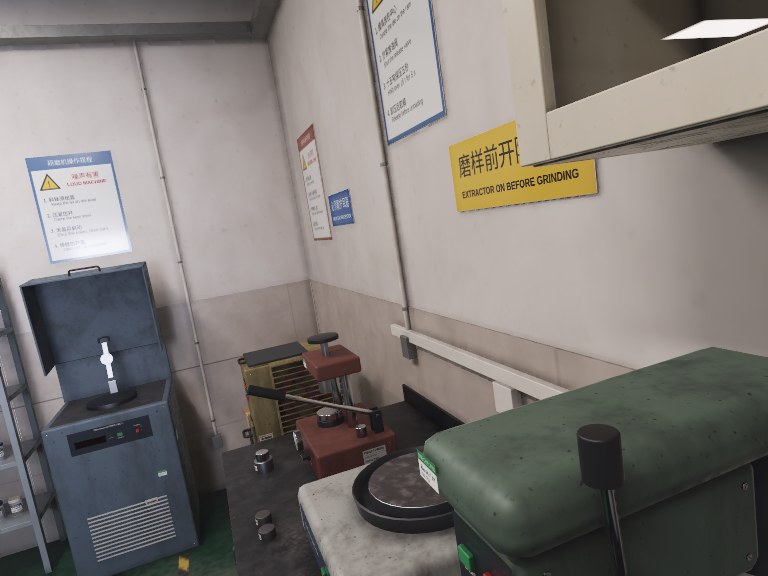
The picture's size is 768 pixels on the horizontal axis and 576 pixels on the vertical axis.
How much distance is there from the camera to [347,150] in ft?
6.939

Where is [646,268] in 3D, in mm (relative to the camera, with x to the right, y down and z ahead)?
(418, -31, 816)

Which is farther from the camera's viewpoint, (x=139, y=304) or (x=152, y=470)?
(x=139, y=304)

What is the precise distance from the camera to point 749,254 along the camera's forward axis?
0.660 metres

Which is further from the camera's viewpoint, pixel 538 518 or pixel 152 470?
pixel 152 470

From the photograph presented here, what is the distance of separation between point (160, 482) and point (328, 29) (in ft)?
7.426

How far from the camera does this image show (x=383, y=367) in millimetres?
2202

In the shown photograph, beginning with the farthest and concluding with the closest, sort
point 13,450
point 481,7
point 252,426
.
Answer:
point 13,450 > point 252,426 > point 481,7

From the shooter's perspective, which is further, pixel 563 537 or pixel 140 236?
pixel 140 236

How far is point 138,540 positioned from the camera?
8.386 feet

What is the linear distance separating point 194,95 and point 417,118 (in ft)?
6.892

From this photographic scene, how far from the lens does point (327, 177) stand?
8.141 ft

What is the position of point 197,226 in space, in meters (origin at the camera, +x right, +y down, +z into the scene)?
(-1.125, -0.371, 3.095)

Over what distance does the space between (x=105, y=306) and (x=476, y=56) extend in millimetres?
2502

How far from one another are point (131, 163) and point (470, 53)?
7.998 ft

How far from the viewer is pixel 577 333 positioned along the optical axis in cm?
100.0

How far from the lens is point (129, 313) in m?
2.877

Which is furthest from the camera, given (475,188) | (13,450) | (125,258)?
(125,258)

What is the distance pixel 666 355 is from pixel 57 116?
124.81 inches

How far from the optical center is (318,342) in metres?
1.577

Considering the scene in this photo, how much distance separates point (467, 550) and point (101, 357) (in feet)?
9.050

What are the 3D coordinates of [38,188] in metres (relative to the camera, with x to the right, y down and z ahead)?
(-1.882, -0.542, 2.795)

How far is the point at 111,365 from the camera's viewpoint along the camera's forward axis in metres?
2.756
